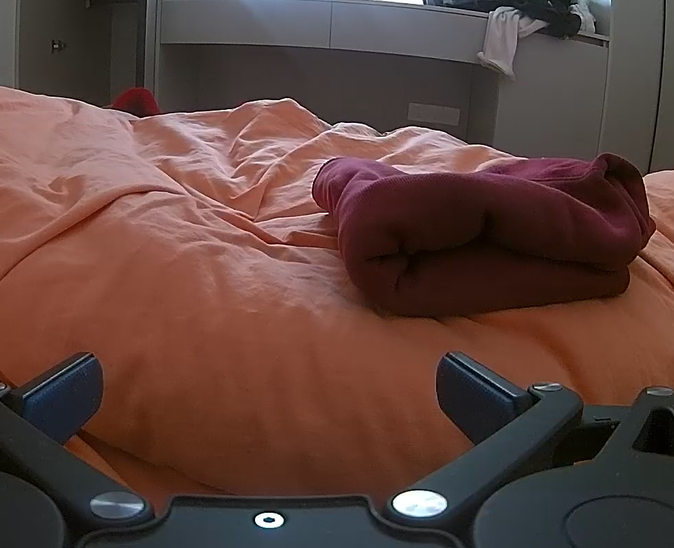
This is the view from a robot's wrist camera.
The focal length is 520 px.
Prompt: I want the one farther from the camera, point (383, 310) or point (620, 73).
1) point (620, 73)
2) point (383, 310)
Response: 1

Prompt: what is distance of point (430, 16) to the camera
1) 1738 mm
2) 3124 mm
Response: 1

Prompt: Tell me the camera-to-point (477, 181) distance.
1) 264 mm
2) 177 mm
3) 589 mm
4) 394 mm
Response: 1

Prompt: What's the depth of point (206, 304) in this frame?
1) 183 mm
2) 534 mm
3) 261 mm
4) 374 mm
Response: 3

